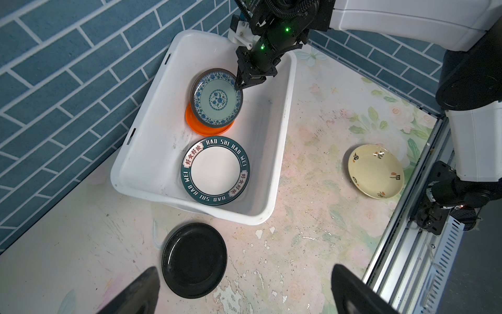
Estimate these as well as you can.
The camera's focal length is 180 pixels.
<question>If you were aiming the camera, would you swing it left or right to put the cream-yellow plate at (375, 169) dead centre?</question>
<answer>right</answer>
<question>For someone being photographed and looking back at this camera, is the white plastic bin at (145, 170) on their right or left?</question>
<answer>right</answer>
